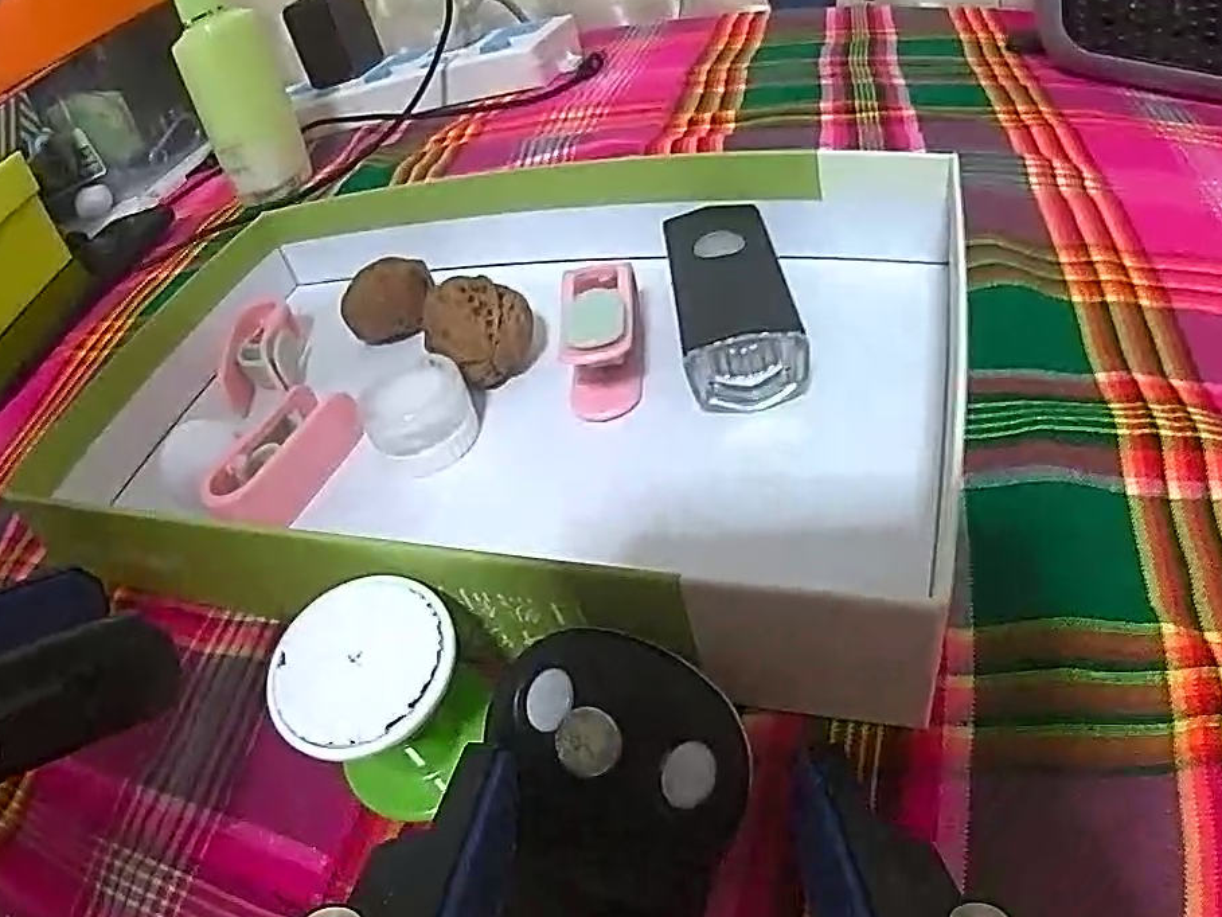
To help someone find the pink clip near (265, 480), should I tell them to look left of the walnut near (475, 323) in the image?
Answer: yes
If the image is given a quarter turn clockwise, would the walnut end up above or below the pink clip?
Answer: below
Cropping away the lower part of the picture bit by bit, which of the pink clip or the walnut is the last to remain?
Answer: the walnut
